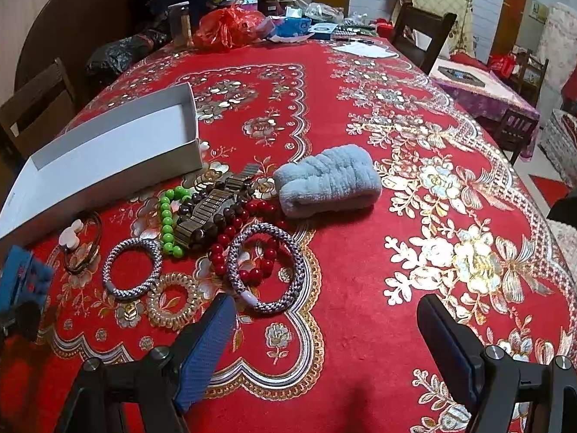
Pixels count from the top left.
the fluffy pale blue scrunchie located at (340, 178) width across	4.9 centimetres
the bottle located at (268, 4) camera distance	71.6 centimetres
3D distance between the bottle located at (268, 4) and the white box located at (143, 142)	83.1 centimetres
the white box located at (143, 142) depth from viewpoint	28.6 centimetres
